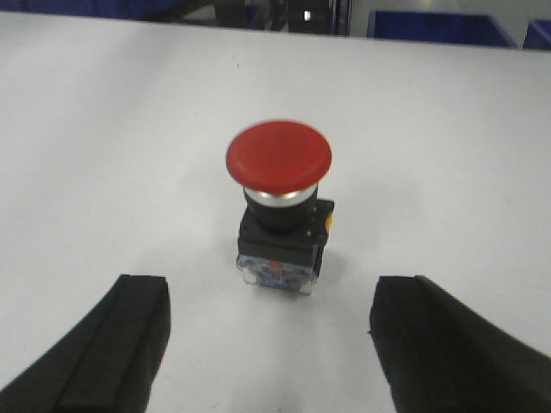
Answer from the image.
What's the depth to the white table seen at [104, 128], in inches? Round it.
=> Around 11 inches.
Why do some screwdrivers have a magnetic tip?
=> A magnetic tip holds steel screws in place so they are less likely to fall off.
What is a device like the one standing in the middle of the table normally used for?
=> Being pressed to control a machine
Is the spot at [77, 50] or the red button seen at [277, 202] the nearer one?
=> I'd say the red button seen at [277, 202].
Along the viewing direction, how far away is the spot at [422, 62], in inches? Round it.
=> Its depth is about 13 inches.
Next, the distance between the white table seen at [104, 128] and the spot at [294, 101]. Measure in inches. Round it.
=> I get 5 inches.
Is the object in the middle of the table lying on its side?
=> No, it is standing upright.
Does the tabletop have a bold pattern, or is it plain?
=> Plain, with no bold pattern
